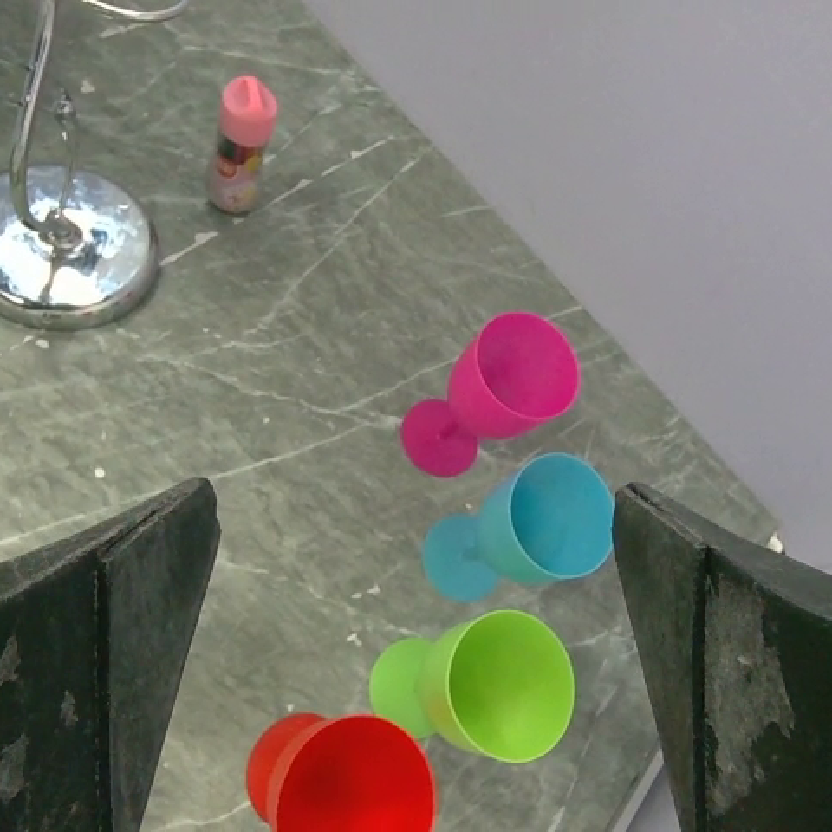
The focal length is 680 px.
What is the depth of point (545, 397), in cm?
52.0
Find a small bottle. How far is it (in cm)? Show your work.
Position in the image: (248, 104)
Endpoints: (217, 140), (265, 149)
Size in the image = sqrt((265 - 217)^2 + (149 - 140)^2) = 49 px
True size ≈ 3.8 cm
Distance = focal length * true size / size in the image = 680 * 3.8 / 49 = 52.7 cm
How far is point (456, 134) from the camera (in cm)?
72.4
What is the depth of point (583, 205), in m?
0.67
